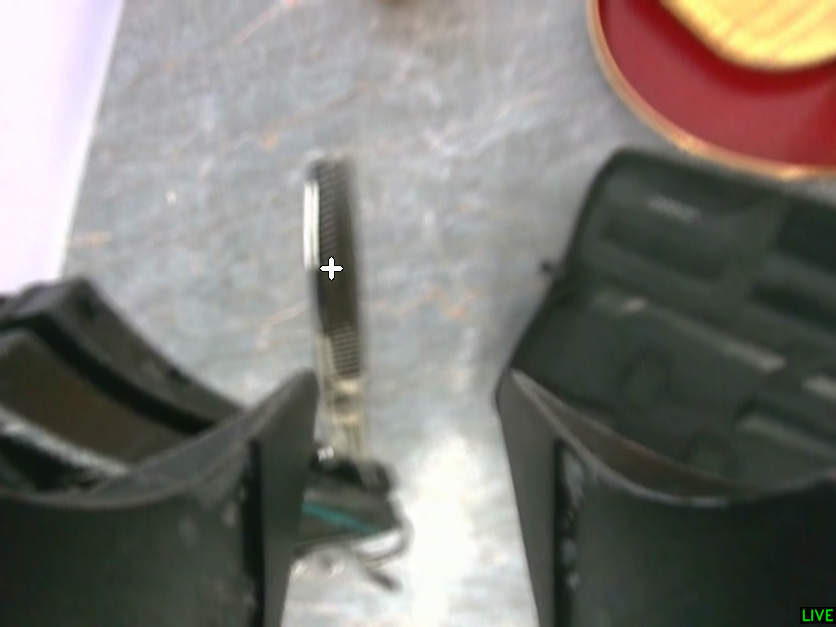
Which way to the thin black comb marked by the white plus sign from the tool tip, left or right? Left
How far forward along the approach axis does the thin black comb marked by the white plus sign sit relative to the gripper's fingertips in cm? About 1.0 cm
